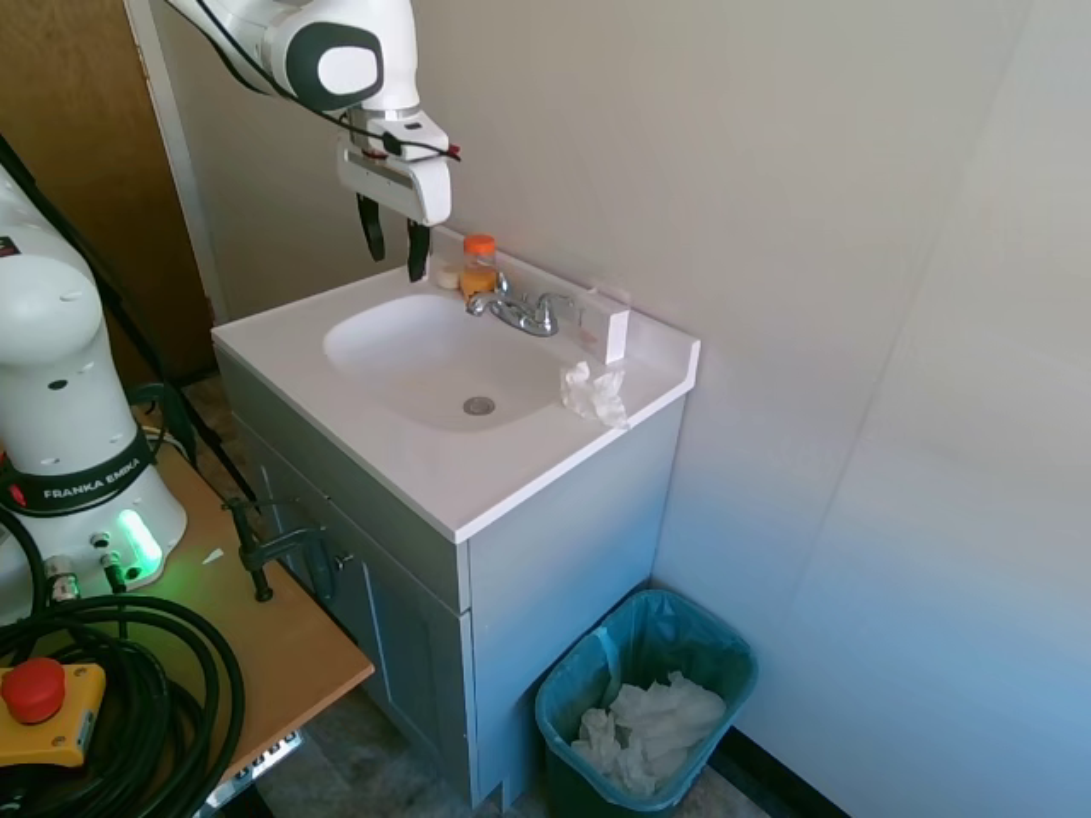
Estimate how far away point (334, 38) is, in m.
0.677
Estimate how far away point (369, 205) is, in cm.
90.9
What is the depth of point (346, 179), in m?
0.903
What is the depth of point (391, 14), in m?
0.725
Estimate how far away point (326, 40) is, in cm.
67.3
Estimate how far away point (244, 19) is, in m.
0.713
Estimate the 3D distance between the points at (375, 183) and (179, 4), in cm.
26.6
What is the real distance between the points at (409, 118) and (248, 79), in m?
0.179
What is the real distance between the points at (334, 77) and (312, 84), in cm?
2.4
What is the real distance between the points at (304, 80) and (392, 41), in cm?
11.8
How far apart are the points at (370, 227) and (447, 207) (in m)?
0.156
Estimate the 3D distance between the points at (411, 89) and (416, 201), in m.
0.127
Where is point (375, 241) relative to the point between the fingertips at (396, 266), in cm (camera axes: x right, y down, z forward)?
-2.9, -3.6, 0.2
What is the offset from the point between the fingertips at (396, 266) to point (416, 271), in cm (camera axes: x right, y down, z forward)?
3.5, 1.4, -3.5
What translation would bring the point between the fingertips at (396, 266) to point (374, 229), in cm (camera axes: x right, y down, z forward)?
-2.9, -5.0, -0.9
